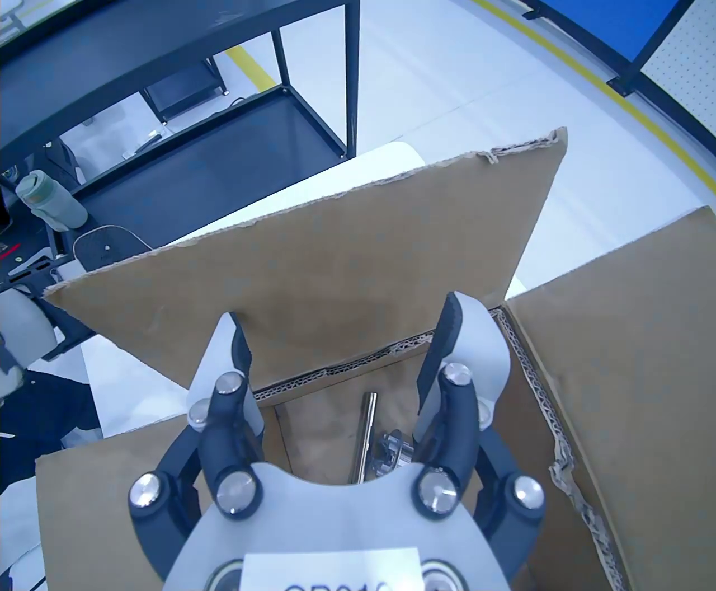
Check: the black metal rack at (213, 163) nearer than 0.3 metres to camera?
no
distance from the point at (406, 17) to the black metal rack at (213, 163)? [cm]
Estimated: 167.7 centimetres.
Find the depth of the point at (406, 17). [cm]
Looks like 145.0 centimetres.
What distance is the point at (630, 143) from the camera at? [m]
The camera is 1.192 metres from the point at (630, 143).
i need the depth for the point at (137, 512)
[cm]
6.3 centimetres from the camera.
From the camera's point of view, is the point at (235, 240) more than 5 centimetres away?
yes
